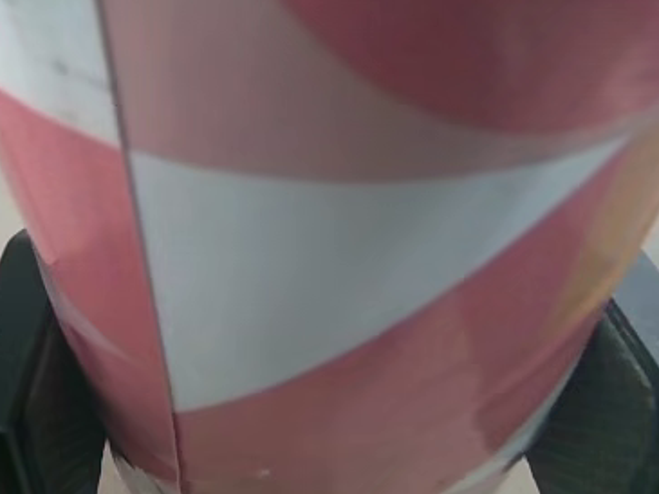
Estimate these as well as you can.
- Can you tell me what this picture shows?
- A close-up of a rounded object with a red, pink and white patterned surface, between two dark gripper fingers.
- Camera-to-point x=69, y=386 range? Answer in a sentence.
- I'd estimate 2.6in.
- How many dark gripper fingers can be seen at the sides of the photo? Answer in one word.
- Two
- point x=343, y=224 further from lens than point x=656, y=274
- No.
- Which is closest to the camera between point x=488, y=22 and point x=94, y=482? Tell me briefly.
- Point x=488, y=22.
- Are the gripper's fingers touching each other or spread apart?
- They are spread apart, one on each side.
